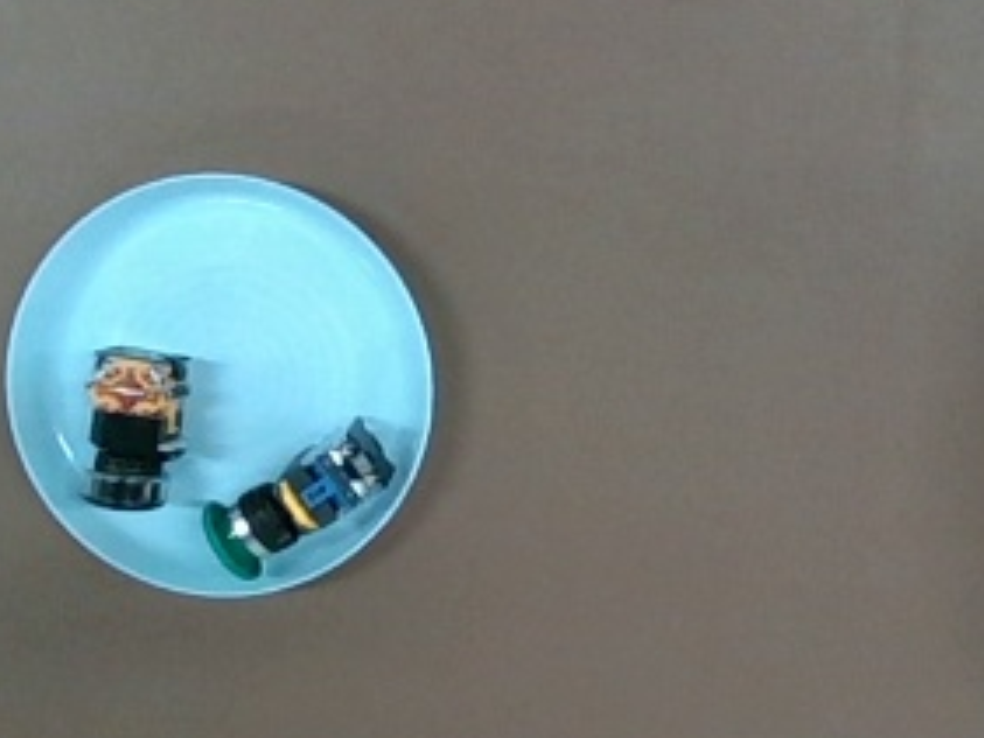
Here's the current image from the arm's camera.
**To slide the light blue plate at (208, 260) away from the centre of the photo, which side of it should I push, left or right?**
right

**Measuring distance in pixels from the image's bottom edge, which of the green cap at (232, 543) or the orange switch is closer?**
the green cap

